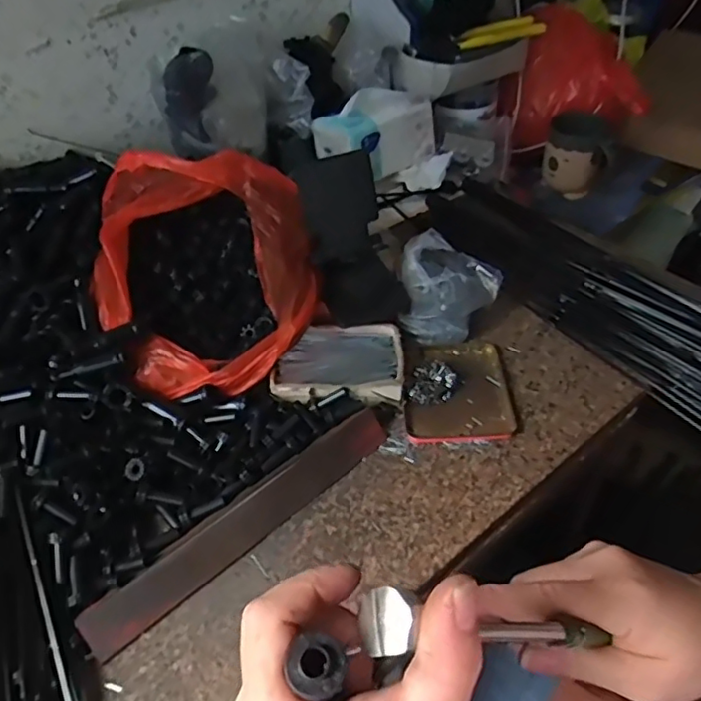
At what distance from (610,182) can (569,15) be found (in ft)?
0.869

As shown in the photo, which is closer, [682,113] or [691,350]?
[691,350]

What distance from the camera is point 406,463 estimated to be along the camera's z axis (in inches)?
21.45

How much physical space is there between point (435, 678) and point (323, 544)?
322mm

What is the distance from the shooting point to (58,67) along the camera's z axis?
710 millimetres

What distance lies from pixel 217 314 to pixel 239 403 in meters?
0.103

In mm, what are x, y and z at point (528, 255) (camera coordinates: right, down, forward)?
(206, -110, 703)

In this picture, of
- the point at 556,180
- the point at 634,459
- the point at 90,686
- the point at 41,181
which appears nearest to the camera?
the point at 90,686

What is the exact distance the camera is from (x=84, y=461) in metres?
0.499

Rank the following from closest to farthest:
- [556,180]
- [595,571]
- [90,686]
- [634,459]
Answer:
[595,571]
[90,686]
[556,180]
[634,459]

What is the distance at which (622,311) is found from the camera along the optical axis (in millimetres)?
631

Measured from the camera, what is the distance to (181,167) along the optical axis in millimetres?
590

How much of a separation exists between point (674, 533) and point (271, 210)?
1.017m

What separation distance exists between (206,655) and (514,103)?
0.851 m

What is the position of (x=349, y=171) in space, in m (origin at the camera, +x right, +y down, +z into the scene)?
(-0.002, -0.175, 0.593)

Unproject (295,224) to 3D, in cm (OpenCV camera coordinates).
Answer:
(-5.6, -12.7, 60.9)

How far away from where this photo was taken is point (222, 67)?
0.717 m

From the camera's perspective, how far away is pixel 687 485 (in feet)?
3.683

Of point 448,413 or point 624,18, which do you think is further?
point 624,18

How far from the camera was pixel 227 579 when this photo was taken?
47.9 cm

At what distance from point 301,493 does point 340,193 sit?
0.294 meters

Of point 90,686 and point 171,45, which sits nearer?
point 90,686

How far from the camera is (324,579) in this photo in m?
0.214
